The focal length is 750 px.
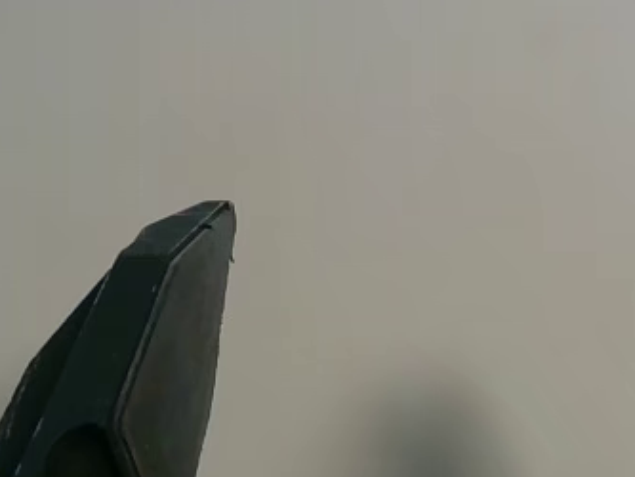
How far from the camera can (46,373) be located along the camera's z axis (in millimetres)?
88

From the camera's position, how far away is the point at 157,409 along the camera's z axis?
0.305ft

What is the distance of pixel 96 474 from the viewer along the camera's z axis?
0.273ft

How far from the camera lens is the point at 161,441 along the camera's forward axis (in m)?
0.093

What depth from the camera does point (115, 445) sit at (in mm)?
82
